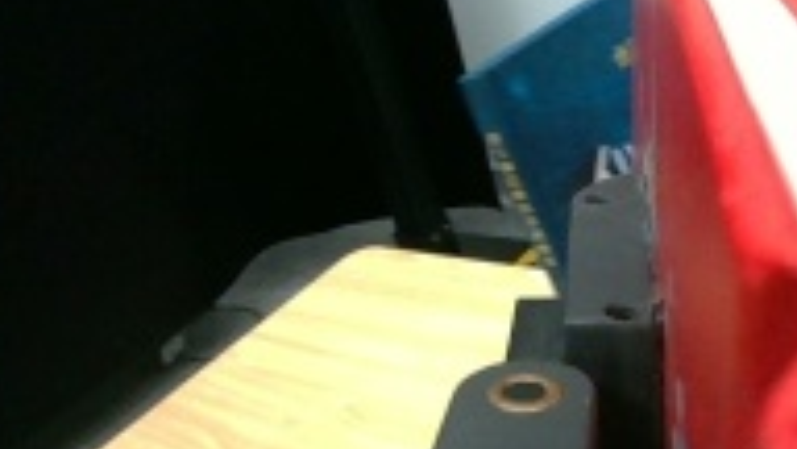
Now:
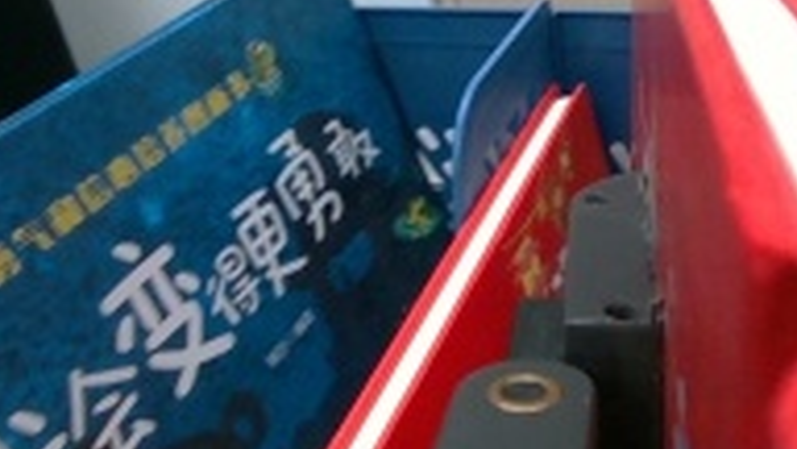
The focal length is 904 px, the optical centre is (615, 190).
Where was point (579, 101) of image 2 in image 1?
out of view
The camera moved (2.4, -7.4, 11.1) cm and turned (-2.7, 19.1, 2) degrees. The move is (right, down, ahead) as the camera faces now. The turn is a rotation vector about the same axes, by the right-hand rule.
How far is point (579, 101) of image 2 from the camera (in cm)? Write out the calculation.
Same point in image 1: out of view, so can't triangulate
Estimated depth ≈ 28.8 cm
